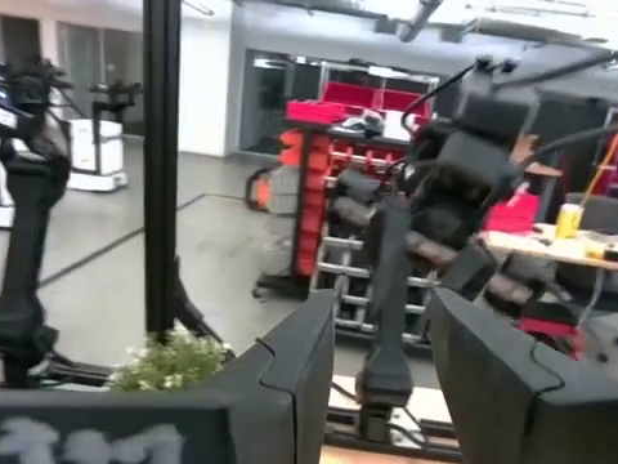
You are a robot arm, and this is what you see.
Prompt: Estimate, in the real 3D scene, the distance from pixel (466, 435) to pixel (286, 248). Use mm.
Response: Approx. 2732mm.

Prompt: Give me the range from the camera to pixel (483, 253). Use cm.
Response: Approx. 30.4cm.

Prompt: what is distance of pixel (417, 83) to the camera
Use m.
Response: Approx. 4.252m.

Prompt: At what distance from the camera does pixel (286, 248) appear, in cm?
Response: Approx. 280.5cm.

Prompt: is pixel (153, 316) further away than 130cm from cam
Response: No.

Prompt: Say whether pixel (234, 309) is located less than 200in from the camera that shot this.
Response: Yes.

